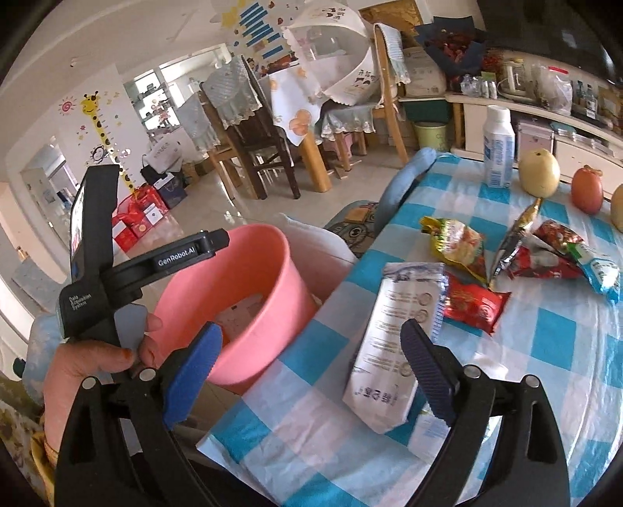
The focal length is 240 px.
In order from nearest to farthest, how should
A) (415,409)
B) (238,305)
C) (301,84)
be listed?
1. (415,409)
2. (238,305)
3. (301,84)

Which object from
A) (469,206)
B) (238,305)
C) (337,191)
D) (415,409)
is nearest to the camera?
(415,409)

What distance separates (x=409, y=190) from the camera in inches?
14.80

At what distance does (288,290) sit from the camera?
23.0 cm

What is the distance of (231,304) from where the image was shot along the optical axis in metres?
0.393

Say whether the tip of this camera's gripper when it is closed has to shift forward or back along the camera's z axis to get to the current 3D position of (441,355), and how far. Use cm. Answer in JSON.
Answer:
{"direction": "back", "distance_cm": 5.1}

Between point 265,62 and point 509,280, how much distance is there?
2.578 m

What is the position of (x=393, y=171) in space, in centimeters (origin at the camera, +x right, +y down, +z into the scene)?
(49.7, -53.7, 136.7)

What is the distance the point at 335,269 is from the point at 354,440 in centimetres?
20.3

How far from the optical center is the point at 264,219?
1447mm

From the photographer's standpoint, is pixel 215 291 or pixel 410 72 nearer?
pixel 215 291

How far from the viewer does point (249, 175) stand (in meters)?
1.552

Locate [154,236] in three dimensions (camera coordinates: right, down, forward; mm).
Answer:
(-1705, -238, 2159)

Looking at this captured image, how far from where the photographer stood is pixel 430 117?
113.7cm

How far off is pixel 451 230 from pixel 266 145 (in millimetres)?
1328

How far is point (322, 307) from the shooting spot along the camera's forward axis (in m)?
0.257

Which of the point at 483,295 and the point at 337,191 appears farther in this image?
the point at 337,191

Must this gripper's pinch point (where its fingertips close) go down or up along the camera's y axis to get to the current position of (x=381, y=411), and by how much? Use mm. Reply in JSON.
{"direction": "down", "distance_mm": 75}

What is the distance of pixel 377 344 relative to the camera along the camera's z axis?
17.6 cm

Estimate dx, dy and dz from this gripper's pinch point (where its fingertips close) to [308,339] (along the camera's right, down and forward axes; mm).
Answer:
(-6, 44, 102)

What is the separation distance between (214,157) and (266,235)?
67.54 inches

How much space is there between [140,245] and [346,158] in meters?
2.305

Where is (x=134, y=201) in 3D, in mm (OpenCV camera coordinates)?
(-2134, -673, 2220)

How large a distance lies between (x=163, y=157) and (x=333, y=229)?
288.5cm

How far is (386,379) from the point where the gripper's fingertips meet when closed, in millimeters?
80

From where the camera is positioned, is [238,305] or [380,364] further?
[238,305]

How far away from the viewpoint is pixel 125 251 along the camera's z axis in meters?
2.213
